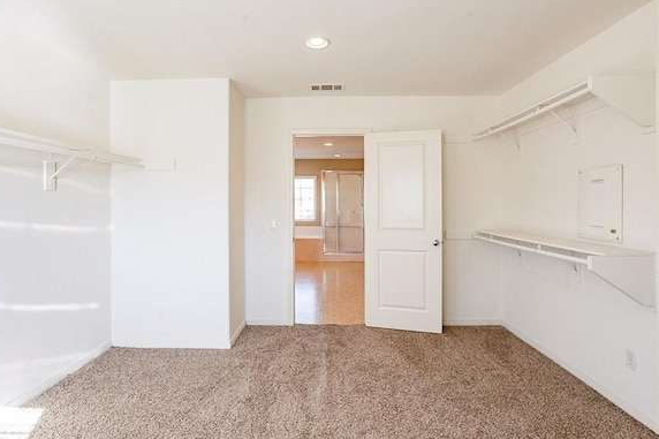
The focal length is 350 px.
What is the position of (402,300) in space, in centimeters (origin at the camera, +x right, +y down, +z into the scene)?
(72, 80, 349)

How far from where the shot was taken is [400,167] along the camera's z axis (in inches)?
138

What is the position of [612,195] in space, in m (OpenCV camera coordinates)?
(1.74, -0.15, 2.23)

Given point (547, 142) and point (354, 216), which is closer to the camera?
point (547, 142)

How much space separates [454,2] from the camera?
196cm

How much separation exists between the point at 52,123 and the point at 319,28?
191cm

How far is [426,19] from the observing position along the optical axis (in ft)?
6.96

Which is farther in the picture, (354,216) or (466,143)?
(354,216)

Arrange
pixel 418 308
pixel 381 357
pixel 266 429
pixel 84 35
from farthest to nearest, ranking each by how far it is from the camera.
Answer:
pixel 418 308, pixel 381 357, pixel 84 35, pixel 266 429

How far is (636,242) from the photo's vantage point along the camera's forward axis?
205 cm

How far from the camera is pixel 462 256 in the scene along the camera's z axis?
364 cm

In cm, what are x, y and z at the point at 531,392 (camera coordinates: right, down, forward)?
(131, 113, 232)

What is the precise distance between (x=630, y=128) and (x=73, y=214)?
3.69 m

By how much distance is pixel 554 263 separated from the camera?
2.79 meters

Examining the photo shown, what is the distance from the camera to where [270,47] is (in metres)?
2.46

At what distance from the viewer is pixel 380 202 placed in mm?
3548

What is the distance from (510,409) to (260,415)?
1.48 metres

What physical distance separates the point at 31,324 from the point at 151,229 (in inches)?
42.5

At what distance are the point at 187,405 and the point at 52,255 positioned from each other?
136 cm

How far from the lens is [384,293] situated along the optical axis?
354cm

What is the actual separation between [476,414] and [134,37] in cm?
315

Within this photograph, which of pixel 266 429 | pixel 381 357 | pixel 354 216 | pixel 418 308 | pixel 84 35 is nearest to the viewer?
pixel 266 429
